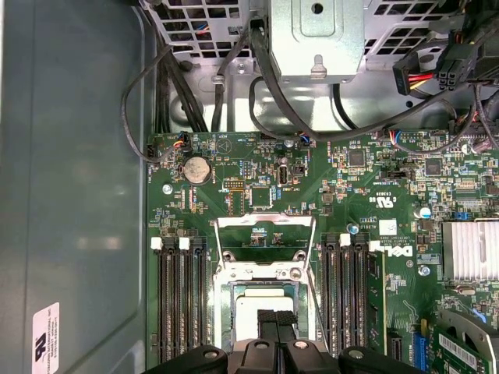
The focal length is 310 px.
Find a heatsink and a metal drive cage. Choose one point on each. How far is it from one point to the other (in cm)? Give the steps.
Heatsink: at (469, 248), depth: about 21.9 cm
Metal drive cage: at (315, 40), depth: about 15.9 cm
Offset in the image plane: about 17.2 cm
Depth offset = 21.9 - 15.9 = 6.0 cm
Straight-line distance = sqrt(offset in the image plane^2 + depth offset^2) = sqrt(17.2^2 + 6.0^2) = 18.2 cm
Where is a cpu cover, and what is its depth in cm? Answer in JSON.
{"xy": [262, 217], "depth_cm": 23.2}
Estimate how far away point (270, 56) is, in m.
0.164
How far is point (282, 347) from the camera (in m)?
0.111
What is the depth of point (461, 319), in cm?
18.5
